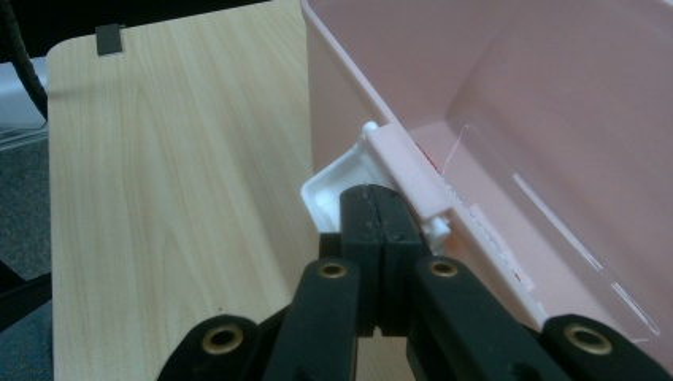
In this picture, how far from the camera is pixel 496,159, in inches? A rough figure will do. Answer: 10 inches
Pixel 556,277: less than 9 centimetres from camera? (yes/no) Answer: No
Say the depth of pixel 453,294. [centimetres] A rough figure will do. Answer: 6 centimetres
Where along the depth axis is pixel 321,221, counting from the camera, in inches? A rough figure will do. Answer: 4 inches
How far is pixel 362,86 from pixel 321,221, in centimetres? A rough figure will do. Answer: 4 centimetres
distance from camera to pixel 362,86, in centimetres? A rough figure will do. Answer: 10 centimetres
